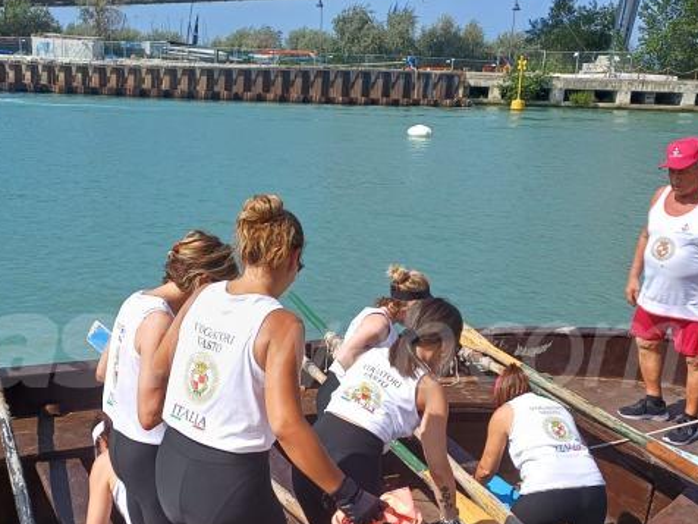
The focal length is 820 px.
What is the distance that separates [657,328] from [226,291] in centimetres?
441

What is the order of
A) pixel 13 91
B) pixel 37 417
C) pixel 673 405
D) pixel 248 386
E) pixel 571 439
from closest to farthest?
pixel 248 386
pixel 571 439
pixel 37 417
pixel 673 405
pixel 13 91

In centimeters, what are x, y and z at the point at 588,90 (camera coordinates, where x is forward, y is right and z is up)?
(6914, 1916, 1364)

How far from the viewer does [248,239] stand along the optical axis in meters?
2.80

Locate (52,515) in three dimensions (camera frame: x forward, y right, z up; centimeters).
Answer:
(520, -196, -168)

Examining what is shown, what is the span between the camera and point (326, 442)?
3.58m

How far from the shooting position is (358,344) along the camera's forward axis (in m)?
4.59

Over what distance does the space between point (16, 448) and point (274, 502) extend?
2681 mm

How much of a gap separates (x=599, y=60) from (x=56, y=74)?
1809 inches

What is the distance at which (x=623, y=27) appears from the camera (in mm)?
83674

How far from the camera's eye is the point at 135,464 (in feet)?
10.6

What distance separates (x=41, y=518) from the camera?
5.19 meters

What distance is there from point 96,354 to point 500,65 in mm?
68589

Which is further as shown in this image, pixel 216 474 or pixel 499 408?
pixel 499 408

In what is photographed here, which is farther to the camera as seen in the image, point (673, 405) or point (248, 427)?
point (673, 405)

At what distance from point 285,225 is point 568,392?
155 inches

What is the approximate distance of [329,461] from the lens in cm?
274

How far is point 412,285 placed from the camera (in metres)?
4.85

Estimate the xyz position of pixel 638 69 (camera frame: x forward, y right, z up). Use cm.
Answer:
(7843, 2611, 1722)

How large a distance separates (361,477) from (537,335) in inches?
161

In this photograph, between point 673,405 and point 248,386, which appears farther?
point 673,405

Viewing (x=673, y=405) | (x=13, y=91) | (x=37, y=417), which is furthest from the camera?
(x=13, y=91)

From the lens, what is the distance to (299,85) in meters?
61.6
